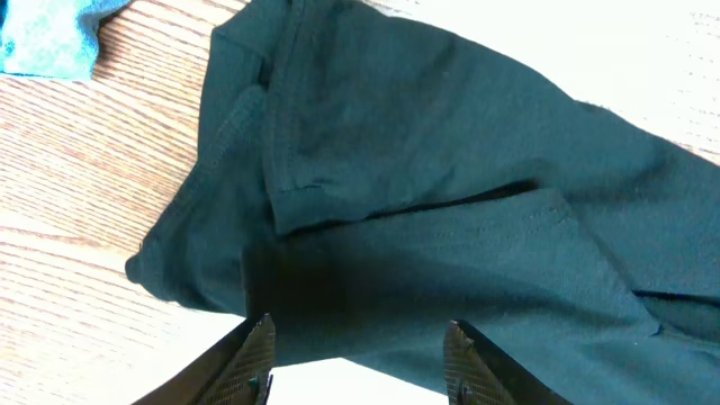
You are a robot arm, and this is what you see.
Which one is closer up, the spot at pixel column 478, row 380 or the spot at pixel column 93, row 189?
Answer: spot at pixel column 478, row 380
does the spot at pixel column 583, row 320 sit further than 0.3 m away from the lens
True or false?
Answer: False
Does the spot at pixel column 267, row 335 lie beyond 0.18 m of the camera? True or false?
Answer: False
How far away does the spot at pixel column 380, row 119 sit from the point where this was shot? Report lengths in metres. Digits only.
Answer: 0.180
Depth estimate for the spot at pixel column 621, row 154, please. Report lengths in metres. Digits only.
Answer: 0.185
